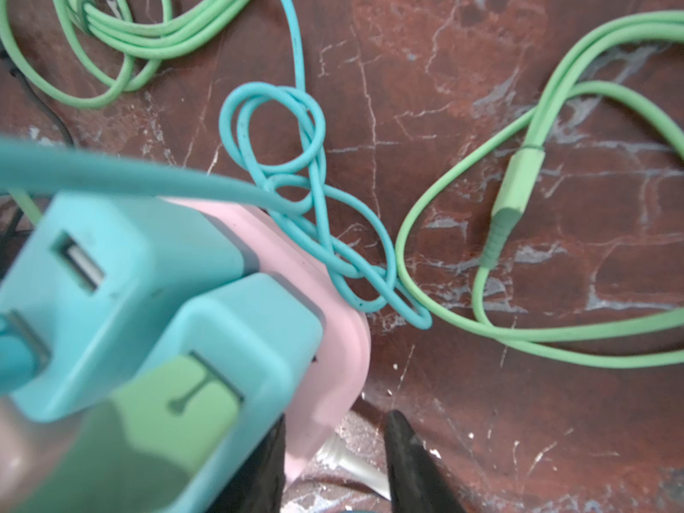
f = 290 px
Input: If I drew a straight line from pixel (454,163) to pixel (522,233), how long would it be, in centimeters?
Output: Roughly 3.7 centimeters in a straight line.
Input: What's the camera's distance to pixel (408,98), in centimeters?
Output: 11.8 centimeters from the camera.
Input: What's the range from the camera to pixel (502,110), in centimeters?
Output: Maybe 11.5 centimeters.
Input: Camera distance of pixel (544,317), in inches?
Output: About 4.6 inches from the camera.
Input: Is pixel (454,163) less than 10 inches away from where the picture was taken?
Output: Yes.
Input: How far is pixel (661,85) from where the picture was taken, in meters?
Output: 0.109 meters, roughly.
